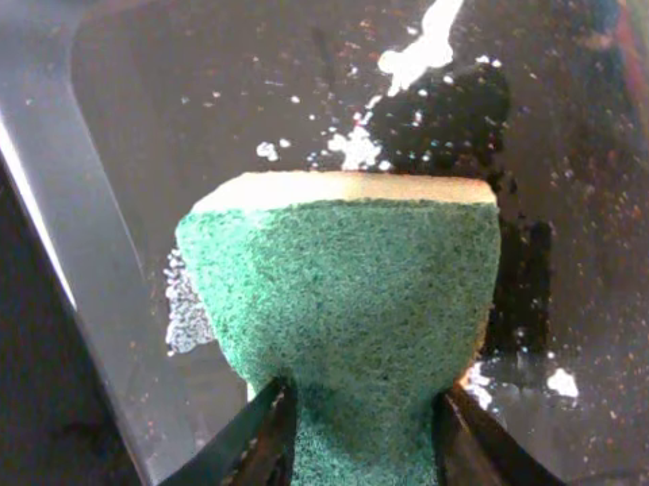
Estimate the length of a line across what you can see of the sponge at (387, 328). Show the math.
True size ≈ 5.3 cm
Edges: (211, 328), (486, 328)
Size in the image = 486 − 211 = 275 px
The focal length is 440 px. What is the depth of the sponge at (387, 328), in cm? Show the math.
Depth = focal length × true size / size in the image = 440 × 5.3 / 275 = 8.5 cm
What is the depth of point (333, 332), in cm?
8.2
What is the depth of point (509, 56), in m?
0.091
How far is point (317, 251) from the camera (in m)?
0.078
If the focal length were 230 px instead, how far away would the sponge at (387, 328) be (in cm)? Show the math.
Depth = focal length × true size / size in the image = 230 × 5.3 / 275 = 4.4 cm
